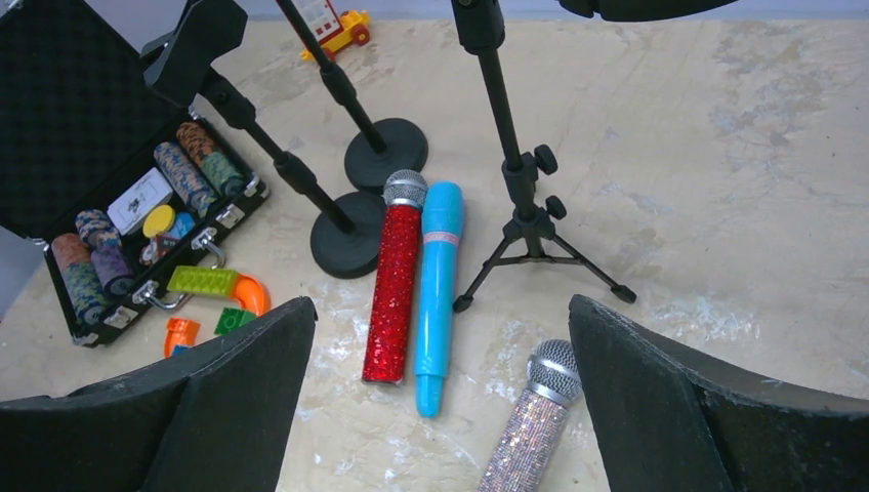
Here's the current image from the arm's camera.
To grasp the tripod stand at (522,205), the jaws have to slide right.
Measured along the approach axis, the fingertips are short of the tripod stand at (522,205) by 174 millimetres.
